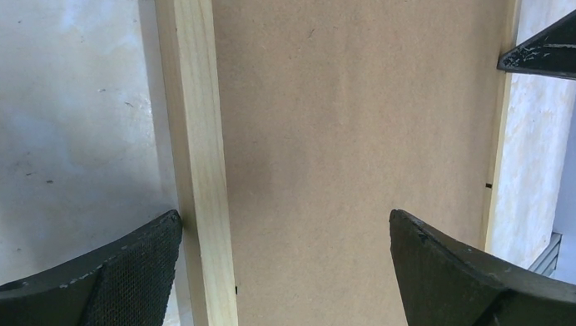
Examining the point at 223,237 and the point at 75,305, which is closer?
the point at 75,305

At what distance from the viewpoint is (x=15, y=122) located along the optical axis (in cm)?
11.1

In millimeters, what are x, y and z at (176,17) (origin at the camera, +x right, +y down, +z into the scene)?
(-39, -51, 127)

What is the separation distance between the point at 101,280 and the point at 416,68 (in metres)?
0.230

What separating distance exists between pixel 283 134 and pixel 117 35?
8.2 centimetres

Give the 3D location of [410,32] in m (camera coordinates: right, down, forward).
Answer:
(0.079, -0.084, 0.235)

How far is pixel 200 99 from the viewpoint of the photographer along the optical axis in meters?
0.136

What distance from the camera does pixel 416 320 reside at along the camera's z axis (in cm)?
11.5

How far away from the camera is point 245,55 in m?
0.155

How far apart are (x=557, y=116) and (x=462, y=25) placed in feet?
1.222

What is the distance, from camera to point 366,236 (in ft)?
0.791

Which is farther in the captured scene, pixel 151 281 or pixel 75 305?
pixel 151 281

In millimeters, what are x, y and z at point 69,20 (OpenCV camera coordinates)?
(-71, -46, 116)

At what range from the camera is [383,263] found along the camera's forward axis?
0.262m

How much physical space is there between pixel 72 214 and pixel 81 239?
0.034 ft

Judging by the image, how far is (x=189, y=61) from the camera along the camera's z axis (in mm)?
131

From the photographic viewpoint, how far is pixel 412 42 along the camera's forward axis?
0.239 metres

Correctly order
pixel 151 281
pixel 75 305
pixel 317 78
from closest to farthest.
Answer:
pixel 75 305
pixel 151 281
pixel 317 78

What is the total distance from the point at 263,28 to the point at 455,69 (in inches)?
7.51

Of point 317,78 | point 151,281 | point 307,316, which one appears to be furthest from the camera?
point 307,316

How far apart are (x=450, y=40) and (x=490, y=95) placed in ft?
0.345

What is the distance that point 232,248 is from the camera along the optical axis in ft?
0.548

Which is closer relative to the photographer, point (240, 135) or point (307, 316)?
point (240, 135)
